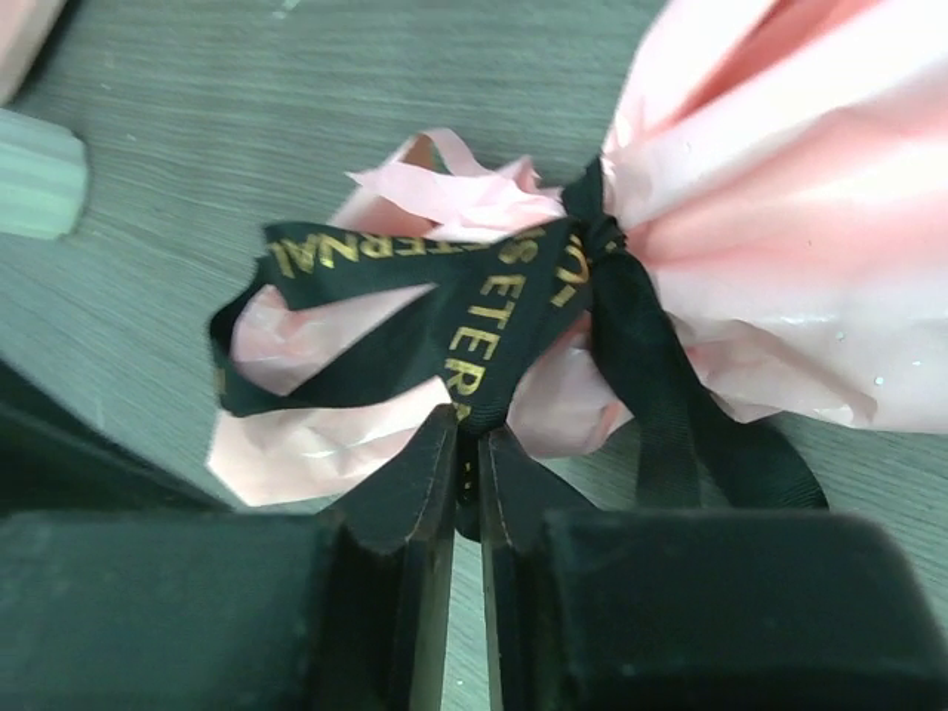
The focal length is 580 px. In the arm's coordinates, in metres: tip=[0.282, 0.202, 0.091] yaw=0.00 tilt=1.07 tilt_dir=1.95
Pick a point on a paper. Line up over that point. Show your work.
Paper: at (772, 178)
Spot straight below the gripper: (578, 418)
Offset right in the picture: about 0.071 m
Offset up in the picture: about 0.054 m
Picture right, in the arm's axes = (cos(yaw), sin(yaw)) = (cos(0.00), sin(0.00)) = (1.000, 0.000)
Picture up, in the arm's axes = (-sin(yaw), cos(yaw)) = (0.000, 1.000)
Move = offset right * picture right + offset up * picture up = 0.071 * (1.000, 0.000) + 0.054 * (0.000, 1.000) = (0.071, 0.054) m
Goal = tip + move = (0.282, 0.202) + (0.071, 0.054) = (0.353, 0.256) m
Distance to move = sqrt(0.071^2 + 0.054^2) = 0.089 m
Already lined up (within 0.02 m)? 0.089 >= 0.02, so no
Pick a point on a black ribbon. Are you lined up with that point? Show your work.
Black ribbon: at (445, 282)
Spot straight below the gripper: (578, 418)
Offset right in the picture: about -0.004 m
Offset up in the picture: about 0.036 m
Picture right, in the arm's axes = (cos(yaw), sin(yaw)) = (cos(0.00), sin(0.00)) = (1.000, 0.000)
Picture up, in the arm's axes = (-sin(yaw), cos(yaw)) = (0.000, 1.000)
Move = offset right * picture right + offset up * picture up = -0.004 * (1.000, 0.000) + 0.036 * (0.000, 1.000) = (-0.004, 0.036) m
Goal = tip + move = (0.282, 0.202) + (-0.004, 0.036) = (0.278, 0.238) m
Distance to move = sqrt((-0.004)^2 + 0.036^2) = 0.036 m
Lined up (within 0.02 m)? 0.036 >= 0.02, so no
